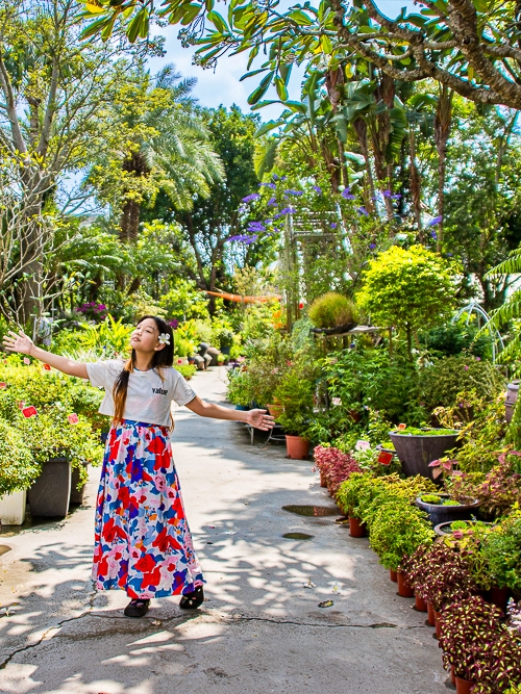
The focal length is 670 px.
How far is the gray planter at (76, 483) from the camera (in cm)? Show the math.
Edges: (77, 467), (74, 504)
True span ~ 34.0 cm
Span in pixels = sqrt((77 - 74)**2 + (504 - 467)**2) = 37 px
Distance from the camera = focal length * true span / span in pixels = 670 * 34.0 / 37 = 615.7 cm
